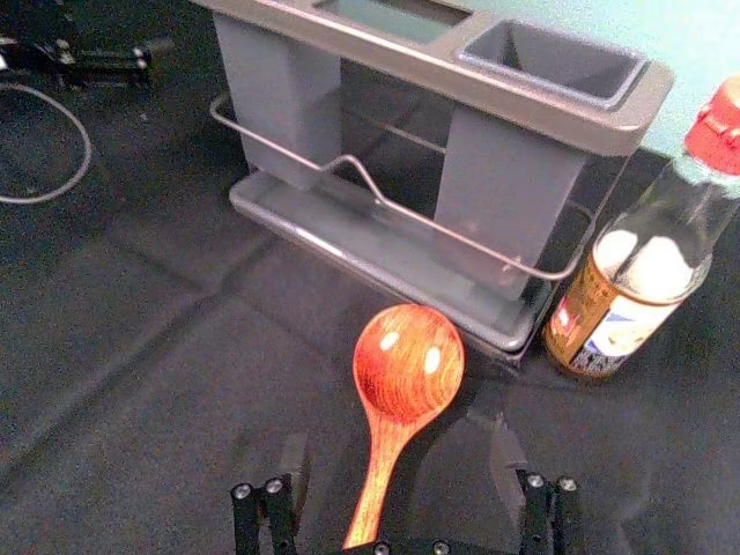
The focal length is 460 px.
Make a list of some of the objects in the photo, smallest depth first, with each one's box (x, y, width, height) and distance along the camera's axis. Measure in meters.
glass bottle: [545, 75, 195, 304]; 0.191 m
gray utensil holder: [435, 21, 209, 278]; 0.206 m
gray utensil holder: [214, 13, 127, 175]; 0.251 m
wooden spoon: [345, 304, 119, 245]; 0.257 m

